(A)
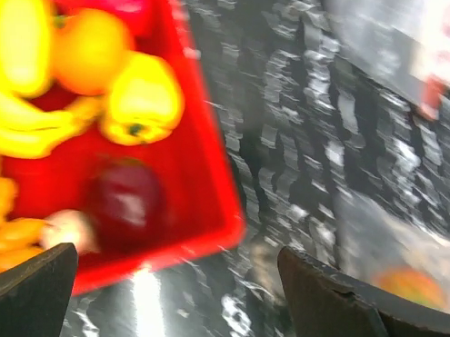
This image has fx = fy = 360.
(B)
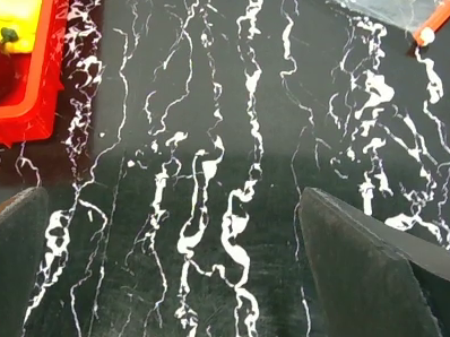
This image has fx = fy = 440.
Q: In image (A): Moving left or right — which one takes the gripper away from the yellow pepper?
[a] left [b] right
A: b
